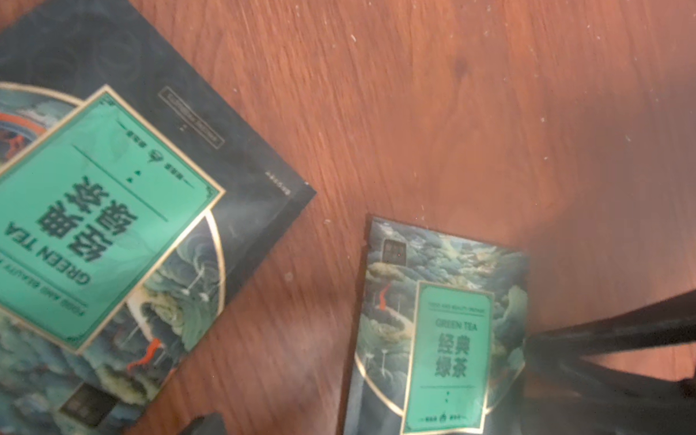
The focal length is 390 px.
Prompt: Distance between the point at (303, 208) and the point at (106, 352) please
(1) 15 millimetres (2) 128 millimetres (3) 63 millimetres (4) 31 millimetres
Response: 3

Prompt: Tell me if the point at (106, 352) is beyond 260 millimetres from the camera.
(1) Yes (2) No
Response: 2

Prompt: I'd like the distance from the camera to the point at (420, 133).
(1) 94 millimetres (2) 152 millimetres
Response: 2

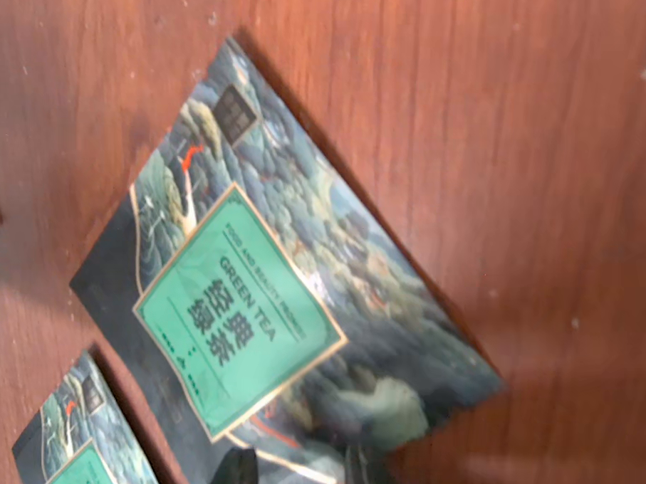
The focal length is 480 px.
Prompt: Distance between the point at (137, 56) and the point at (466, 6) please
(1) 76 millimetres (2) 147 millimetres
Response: 1

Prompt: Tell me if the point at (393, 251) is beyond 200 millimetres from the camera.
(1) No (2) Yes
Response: 1

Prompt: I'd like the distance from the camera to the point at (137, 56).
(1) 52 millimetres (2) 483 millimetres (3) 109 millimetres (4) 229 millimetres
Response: 3

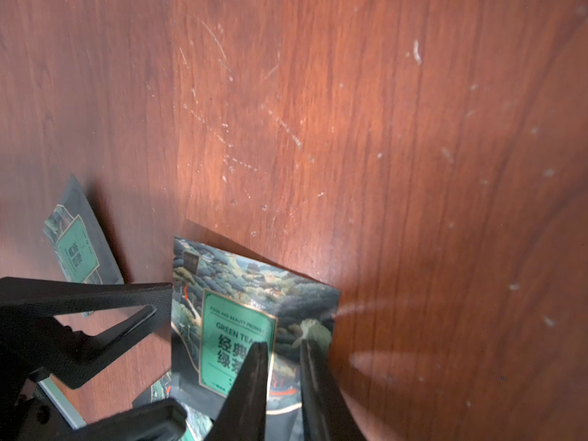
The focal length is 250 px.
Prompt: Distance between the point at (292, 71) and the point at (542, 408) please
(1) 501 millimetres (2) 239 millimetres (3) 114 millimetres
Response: 3

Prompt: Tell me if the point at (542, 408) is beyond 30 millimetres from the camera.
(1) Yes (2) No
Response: 1

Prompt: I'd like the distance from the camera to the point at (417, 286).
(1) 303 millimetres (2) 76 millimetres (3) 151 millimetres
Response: 2

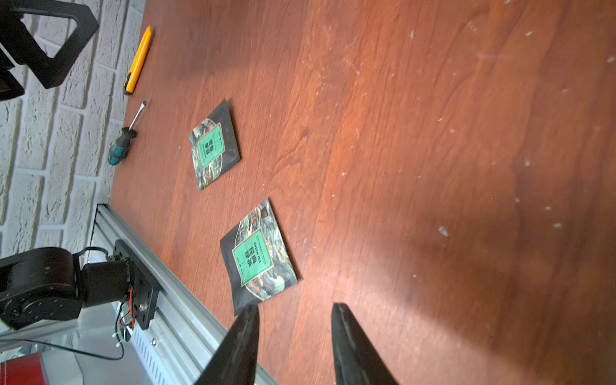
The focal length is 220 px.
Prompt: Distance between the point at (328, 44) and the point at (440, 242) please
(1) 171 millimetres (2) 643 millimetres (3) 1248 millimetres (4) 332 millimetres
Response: 1

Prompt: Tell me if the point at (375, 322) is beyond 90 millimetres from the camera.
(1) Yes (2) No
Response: 1

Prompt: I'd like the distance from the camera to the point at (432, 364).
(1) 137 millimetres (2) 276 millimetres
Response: 1

